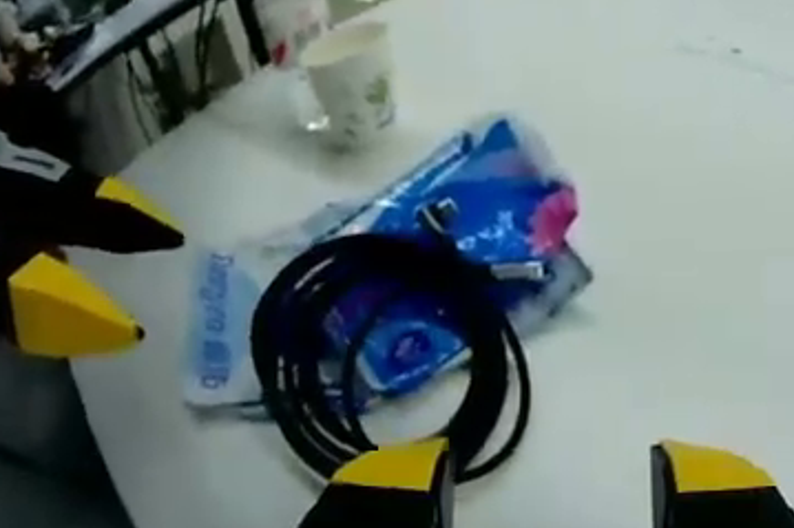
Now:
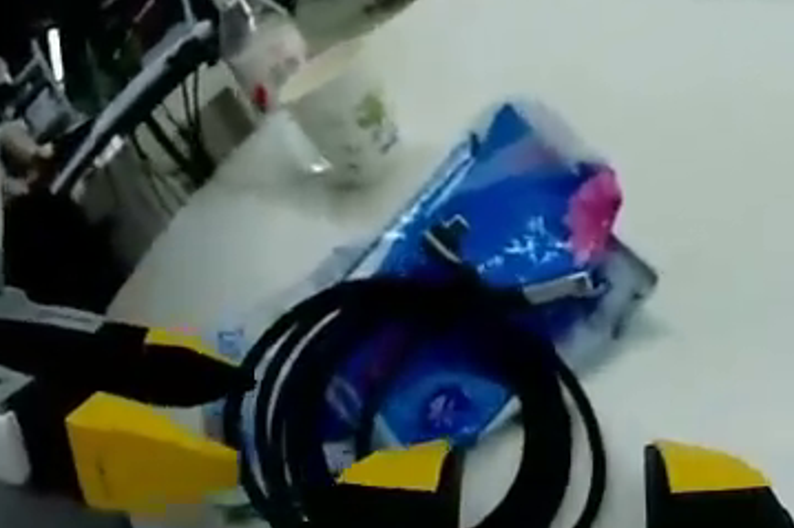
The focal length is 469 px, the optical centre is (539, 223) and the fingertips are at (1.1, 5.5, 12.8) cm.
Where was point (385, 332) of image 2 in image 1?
[381, 278]
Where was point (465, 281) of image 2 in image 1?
[448, 252]
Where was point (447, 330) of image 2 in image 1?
[427, 285]
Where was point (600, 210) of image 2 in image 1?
[559, 219]
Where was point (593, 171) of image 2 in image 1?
[559, 187]
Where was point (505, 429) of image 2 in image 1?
[456, 371]
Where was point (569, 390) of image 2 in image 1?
[512, 350]
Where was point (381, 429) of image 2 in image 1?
[361, 364]
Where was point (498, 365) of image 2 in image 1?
[459, 322]
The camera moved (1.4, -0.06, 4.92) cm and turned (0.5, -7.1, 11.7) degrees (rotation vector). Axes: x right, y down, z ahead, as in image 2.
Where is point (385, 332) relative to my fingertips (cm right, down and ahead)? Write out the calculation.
Same point in image 1: (381, 278)
Lens distortion: small
Without the rotation = (381, 278) rotated by (-0.5, 7.1, -11.7) degrees = (457, 305)
Shift in x = 457 − 385 = 72 px
Pixels from centre = 457 − 539 = -82 px
Depth = (focal length × move right − pixels from centre × move ahead) / shift = (469 × 1.4 − (-82) × 4.92) / 72 = (656.6 − (-403.44)) / 72 = 1060.04 / 72 = 14.7 cm
Right of the camera ≈ -5.1 cm
Down from the camera ≈ 3.6 cm
From the fingertips = (right, down, depth) − fingertips = (-5.1, 3.6, 14.7) − (1.1, 5.5, 12.8) = (-6.2, -1.9, 1.9) cm
Between the fingers? no
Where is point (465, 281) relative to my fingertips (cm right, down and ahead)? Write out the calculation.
Same point in image 1: (448, 252)
Lens distortion: small
Without the rotation = (448, 252) rotated by (-0.5, 7.1, -11.7) degrees = (515, 267)
Shift in x = 515 − 465 = 50 px
Pixels from centre = 515 − 539 = -24 px
Depth = (focal length × move right − pixels from centre × move ahead) / shift = (469 × 1.4 − (-24) × 4.92) / 50 = (656.6 − (-118.08)) / 50 = 774.68 / 50 = 15.5 cm
Right of the camera = (x − centre x) × depth / focal length = (465 − 539) × 15.5 / 469 = -2.4 cm
Down from the camera = (y − centre y) × depth / focal length = (281 − 223) × 15.5 / 469 = 1.9 cm
From the fingertips = (right, down, depth) − fingertips = (-2.4, 1.9, 15.5) − (1.1, 5.5, 12.8) = (-3.5, -3.6, 2.7) cm
Between the fingers? no
